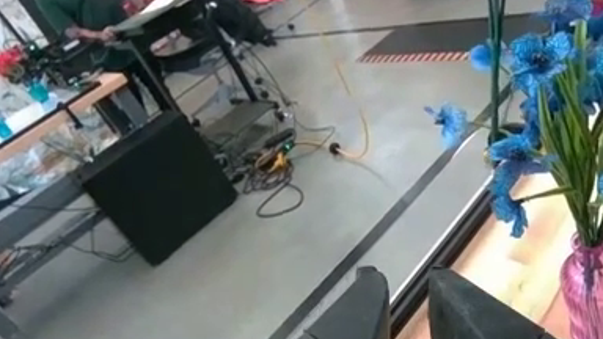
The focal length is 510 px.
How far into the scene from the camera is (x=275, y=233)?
8.080 ft

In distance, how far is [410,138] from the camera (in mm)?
2565

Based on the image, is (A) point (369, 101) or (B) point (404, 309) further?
(A) point (369, 101)

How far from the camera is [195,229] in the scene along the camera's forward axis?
9.108 ft

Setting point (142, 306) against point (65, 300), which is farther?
point (65, 300)

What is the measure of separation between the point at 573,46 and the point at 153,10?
9.609ft

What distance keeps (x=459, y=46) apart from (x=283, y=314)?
6.832 feet

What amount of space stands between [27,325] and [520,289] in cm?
296.3

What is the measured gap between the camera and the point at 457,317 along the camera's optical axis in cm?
7.8

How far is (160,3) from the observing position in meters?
2.927

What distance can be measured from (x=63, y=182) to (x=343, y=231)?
1.410 meters

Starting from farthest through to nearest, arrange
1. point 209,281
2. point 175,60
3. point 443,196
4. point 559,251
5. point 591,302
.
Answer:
point 175,60
point 209,281
point 443,196
point 559,251
point 591,302

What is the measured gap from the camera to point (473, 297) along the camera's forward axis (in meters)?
0.084

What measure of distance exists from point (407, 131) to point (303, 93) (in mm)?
1224

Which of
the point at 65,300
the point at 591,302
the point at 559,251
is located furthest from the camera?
the point at 65,300

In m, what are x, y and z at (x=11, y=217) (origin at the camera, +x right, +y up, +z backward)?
(-1.367, -0.234, -2.577)

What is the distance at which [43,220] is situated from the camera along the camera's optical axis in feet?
8.653

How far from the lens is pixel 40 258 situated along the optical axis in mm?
2764

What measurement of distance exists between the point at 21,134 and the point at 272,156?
4.054 ft

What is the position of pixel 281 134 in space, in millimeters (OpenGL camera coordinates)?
(-111, 217, -3244)

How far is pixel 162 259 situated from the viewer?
8.964 feet

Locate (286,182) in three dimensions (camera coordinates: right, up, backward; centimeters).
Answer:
(-7.2, -7.6, -280.4)

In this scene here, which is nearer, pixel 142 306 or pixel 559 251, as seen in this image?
pixel 559 251
